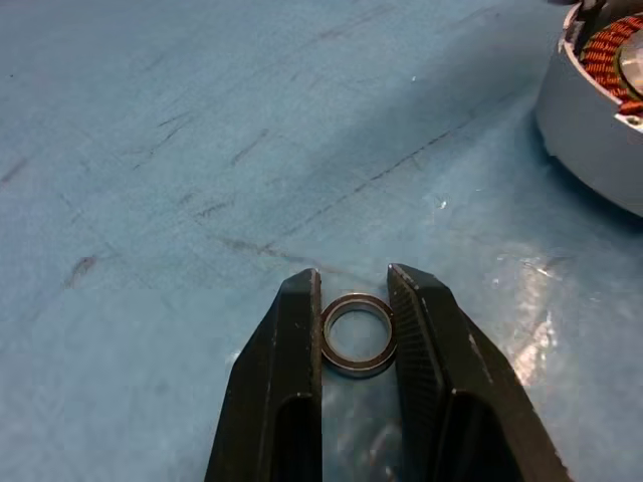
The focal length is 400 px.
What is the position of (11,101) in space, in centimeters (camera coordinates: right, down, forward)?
(-14.5, -6.6, 18.1)

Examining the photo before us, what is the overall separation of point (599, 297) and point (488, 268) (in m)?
0.03

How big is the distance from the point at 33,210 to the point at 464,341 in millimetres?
144

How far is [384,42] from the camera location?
174 mm

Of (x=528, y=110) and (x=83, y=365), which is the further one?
(x=528, y=110)

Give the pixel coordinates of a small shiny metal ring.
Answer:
(359,333)

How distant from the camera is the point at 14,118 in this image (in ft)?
0.56

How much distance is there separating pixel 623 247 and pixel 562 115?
0.04 m

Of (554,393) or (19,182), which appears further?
(19,182)

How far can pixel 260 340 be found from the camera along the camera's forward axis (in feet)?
0.24

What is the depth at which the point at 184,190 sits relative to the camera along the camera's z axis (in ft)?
0.44

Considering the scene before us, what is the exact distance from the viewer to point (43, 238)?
0.13m

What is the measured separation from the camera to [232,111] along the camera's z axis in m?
0.16

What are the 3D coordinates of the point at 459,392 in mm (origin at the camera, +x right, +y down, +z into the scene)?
(21, 23, 60)

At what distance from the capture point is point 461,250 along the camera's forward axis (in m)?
0.11

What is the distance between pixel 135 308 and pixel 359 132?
0.305 ft

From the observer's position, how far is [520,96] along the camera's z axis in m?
0.14

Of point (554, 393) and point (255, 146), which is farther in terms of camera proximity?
point (255, 146)
